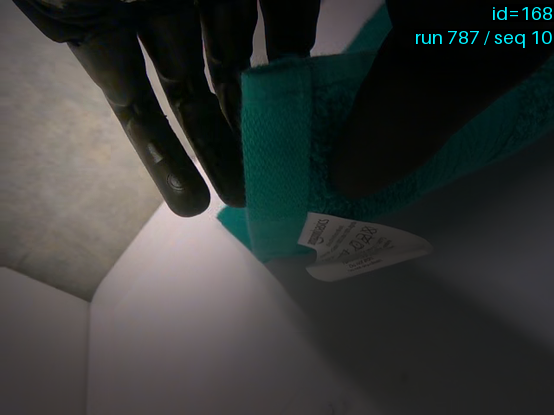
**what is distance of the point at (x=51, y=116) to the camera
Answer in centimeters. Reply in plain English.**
It's 57.2 centimeters away.

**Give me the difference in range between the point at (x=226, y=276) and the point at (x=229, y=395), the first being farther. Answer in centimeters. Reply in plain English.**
About 10.4 centimeters further away.

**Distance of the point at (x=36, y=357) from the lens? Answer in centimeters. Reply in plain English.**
Close to 46.2 centimeters.

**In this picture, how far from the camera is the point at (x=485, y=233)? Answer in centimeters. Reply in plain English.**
Roughly 19.7 centimeters.

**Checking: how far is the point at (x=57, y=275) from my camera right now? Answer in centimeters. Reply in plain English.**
Estimated at 64.7 centimeters.

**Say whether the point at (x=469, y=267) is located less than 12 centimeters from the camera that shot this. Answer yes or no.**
No

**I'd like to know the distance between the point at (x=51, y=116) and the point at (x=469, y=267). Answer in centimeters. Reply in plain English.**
About 65.2 centimeters, straight-line.

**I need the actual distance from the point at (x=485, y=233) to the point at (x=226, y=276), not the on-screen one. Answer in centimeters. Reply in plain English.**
About 25.4 centimeters apart.

